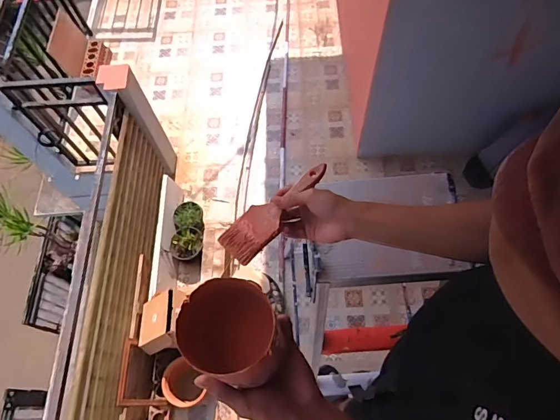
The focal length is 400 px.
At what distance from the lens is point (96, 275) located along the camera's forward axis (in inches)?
83.90

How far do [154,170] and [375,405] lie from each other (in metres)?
2.42

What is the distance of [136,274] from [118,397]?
0.66 meters

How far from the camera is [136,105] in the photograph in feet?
7.94

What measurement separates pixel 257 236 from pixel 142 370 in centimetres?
203.6

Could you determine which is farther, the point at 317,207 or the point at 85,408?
the point at 85,408

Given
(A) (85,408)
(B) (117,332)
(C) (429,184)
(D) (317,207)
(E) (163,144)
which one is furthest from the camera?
(E) (163,144)

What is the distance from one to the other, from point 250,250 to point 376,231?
0.18m

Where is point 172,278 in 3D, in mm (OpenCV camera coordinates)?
(-702, 445, 2645)

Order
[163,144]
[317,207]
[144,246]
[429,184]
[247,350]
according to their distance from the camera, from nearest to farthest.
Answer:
[247,350] → [317,207] → [429,184] → [144,246] → [163,144]

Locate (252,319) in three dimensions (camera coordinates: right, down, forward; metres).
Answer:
(-0.024, 0.097, 0.359)

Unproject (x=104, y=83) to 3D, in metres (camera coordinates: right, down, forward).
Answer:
(-0.990, -0.714, 2.286)

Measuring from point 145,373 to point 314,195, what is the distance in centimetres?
211.4

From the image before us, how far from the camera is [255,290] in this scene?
37.5cm

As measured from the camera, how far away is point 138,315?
2297 millimetres

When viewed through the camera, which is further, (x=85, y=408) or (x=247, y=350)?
(x=85, y=408)

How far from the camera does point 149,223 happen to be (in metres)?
2.62

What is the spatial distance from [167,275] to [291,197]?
220.5cm

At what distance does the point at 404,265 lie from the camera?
720 mm

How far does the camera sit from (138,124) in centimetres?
247.7

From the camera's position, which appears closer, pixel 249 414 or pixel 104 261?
pixel 249 414

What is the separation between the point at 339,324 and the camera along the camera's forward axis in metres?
2.61

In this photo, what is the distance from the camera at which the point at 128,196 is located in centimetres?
243.8
